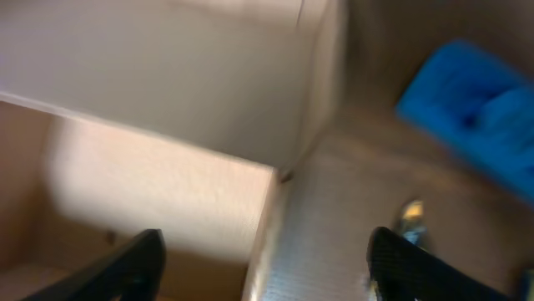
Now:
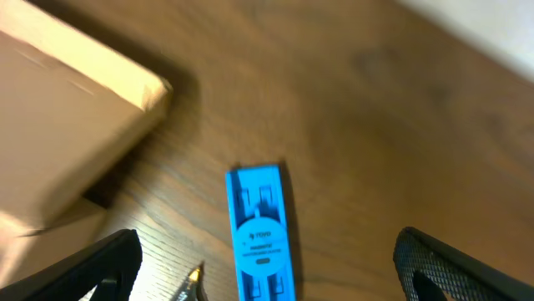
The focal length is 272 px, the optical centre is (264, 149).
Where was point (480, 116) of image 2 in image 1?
out of view
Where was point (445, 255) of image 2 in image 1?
on the gripper
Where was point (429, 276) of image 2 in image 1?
on the gripper
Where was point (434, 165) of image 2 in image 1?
out of view
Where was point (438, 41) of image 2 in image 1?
out of view
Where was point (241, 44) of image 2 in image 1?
out of view
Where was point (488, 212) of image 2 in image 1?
out of view
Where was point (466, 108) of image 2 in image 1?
out of view
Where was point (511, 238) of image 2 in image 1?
out of view
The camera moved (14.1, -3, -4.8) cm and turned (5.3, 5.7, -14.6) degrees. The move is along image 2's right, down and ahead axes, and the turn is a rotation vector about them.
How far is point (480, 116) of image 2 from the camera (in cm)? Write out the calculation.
Match in image 1: out of view, so can't triangulate
Depth ≈ 30.0 cm
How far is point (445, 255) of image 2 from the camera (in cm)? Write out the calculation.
Match in image 1: it moves with the camera, so can't triangulate
Depth ≈ 7.1 cm
